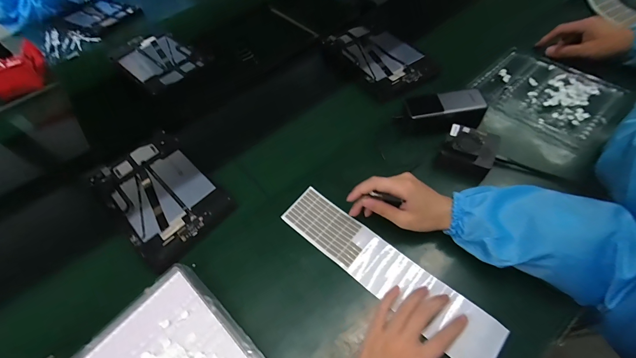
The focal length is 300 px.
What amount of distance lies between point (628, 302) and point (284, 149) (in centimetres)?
49.7

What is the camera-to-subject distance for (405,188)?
0.377 metres

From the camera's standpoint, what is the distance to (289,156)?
544mm

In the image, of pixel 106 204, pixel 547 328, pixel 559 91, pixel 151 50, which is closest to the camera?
pixel 547 328

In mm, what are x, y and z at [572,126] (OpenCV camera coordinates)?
(431, -89, 501)

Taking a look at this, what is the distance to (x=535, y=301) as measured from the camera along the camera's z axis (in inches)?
14.65

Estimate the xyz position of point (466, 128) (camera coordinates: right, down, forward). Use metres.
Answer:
(0.244, -0.083, 0.487)

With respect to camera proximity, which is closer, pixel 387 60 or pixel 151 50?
pixel 387 60

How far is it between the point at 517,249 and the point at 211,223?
41.5 cm

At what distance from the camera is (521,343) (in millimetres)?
345

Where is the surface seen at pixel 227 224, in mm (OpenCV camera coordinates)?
(-140, 70, 456)

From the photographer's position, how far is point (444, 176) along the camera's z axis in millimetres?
482

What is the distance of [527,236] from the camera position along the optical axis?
35.4cm

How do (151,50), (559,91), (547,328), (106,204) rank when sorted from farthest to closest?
(151,50), (559,91), (106,204), (547,328)

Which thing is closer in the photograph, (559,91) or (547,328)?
(547,328)

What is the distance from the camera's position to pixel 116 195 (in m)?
0.501

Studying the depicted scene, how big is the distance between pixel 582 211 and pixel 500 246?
10.4 cm

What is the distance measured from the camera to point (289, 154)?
54.8 cm

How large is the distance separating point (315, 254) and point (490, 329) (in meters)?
0.234

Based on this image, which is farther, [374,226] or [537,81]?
[537,81]

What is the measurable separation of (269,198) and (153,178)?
0.684ft

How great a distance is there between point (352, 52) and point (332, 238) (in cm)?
43.9

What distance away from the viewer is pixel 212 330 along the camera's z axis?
351 millimetres
